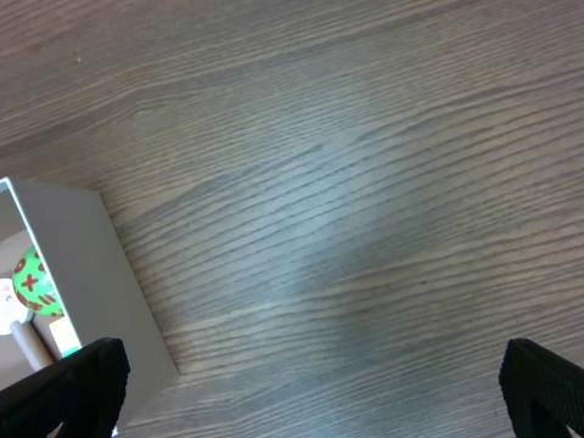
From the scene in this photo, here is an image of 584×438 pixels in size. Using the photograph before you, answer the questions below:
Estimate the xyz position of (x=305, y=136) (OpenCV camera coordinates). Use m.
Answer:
(0.013, -0.074, 0.353)

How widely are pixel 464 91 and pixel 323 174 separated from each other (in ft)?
0.470

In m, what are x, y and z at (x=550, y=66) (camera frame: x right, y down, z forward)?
(0.225, -0.133, 0.331)

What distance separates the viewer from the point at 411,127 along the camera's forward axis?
0.343 metres

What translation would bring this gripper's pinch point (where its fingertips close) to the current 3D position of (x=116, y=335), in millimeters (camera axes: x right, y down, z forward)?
(-135, 53, 206)

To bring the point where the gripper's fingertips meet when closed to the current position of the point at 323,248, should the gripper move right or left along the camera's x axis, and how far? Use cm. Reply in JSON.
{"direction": "right", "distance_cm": 2.4}

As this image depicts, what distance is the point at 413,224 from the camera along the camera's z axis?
0.340 metres

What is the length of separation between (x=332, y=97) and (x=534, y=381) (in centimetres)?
30.8

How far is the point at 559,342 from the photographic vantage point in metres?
0.324

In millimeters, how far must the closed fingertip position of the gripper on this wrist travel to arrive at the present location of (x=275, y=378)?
278

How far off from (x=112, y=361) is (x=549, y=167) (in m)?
0.362

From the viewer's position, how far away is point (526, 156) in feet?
1.086

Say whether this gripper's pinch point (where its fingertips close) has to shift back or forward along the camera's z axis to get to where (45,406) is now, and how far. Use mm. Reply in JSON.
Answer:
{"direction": "back", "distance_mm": 24}

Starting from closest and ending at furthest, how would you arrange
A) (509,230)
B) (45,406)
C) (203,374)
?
(45,406) → (509,230) → (203,374)

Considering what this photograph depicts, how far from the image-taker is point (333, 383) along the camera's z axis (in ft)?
1.129

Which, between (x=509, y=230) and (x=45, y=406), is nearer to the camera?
(x=45, y=406)

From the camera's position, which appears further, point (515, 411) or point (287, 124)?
point (287, 124)

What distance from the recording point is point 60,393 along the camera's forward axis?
0.074 meters

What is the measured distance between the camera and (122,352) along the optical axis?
0.098 m

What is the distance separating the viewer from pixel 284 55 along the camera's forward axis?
357mm

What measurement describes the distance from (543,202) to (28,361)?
19.07 inches

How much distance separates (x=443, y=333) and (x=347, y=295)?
8.9cm

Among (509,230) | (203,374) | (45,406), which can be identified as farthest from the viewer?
(203,374)

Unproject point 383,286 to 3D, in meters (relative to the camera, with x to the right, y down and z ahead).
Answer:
(0.081, 0.059, 0.342)

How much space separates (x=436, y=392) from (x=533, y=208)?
0.588ft

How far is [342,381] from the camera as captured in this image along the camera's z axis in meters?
0.344

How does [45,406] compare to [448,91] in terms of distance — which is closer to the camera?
[45,406]
